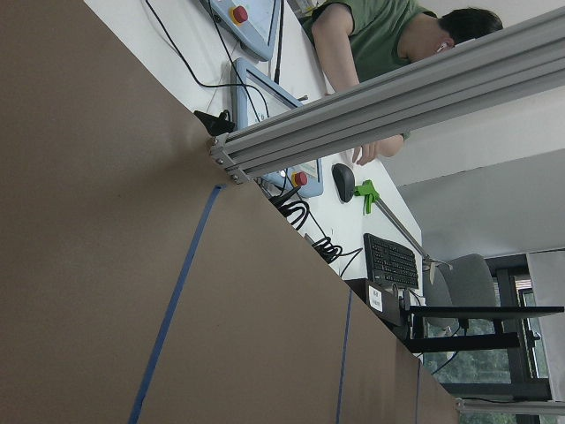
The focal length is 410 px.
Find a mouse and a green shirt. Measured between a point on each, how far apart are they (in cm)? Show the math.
Mouse: pixel (344, 178), depth ~ 109.3 cm
Green shirt: pixel (380, 19), depth ~ 120.2 cm
Offset across the image ~ 49.0 cm
Depth offset = 120.2 - 109.3 = 10.9 cm
Straight-line distance = sqrt(offset across the image**2 + depth offset**2) = sqrt(49.0**2 + 10.9**2) = 50.2 cm
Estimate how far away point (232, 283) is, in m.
0.522
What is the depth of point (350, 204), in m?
1.159
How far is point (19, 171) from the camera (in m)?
0.331
